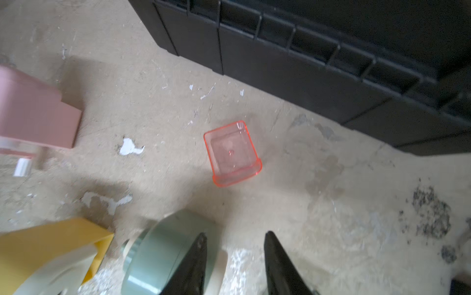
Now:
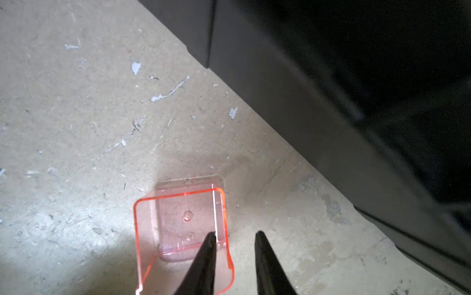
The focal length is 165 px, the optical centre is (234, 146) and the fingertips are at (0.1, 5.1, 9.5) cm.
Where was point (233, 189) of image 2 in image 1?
[253, 132]
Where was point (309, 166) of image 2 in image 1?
[298, 108]
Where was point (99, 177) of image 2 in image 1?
[183, 141]
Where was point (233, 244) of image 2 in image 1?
[262, 166]
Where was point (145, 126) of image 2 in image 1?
[200, 111]
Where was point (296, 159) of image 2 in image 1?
[287, 107]
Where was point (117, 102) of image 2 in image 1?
[186, 104]
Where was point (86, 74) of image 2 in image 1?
[171, 96]
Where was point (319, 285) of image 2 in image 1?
[338, 189]
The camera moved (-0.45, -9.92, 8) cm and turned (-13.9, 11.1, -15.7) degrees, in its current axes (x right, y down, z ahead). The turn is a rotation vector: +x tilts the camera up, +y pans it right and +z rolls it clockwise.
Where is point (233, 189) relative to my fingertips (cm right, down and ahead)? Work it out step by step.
Match in image 1: (253, 132)
Lens distortion: small
Corrected for the turn = (253, 132) rotated by (13.9, -11.1, 15.7) degrees = (230, 92)
Shift in y = 92 - 189 = -97 px
Pixels from centre = 92 - 146 = -54 px
Depth = (focal length · move down - pixels from centre · move ahead) / shift = (165 · (-9.92) - (-54) · 8) / (-97) = (-1636.8 - (-432)) / (-97) = -1204.8 / (-97) = 12.4 cm
Right of the camera ≈ -0.1 cm
Down from the camera ≈ 3.0 cm
From the fingertips = (right, down, depth) - fingertips = (-0.1, 3.0, 12.4) - (0.1, 5.1, 9.5) = (-0.2, -2.1, 2.9) cm
Is that point where the fingertips would close? no
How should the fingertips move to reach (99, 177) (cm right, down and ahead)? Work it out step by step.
Match in image 1: (183, 141)
Lens distortion: small
Corrected for the turn = (183, 141) rotated by (13.9, -11.1, 15.7) degrees = (152, 77)
Shift in y = 77 - 177 = -100 px
Pixels from centre = 77 - 146 = -69 px
Depth = (focal length · move down - pixels from centre · move ahead) / shift = (165 · (-9.92) - (-69) · 8) / (-100) = (-1636.8 - (-552)) / (-100) = -1084.8 / (-100) = 10.8 cm
Right of the camera = (x - centre x) · depth / focal length = (99 - 234) · 10.8 / 165 = -8.8 cm
Down from the camera = (y - centre y) · depth / focal length = (177 - 146) · 10.8 / 165 = 2.0 cm
From the fingertips = (right, down, depth) - fingertips = (-8.8, 2.0, 10.8) - (0.1, 5.1, 9.5) = (-8.9, -3.1, 1.3) cm
Is that point where the fingertips would close? no
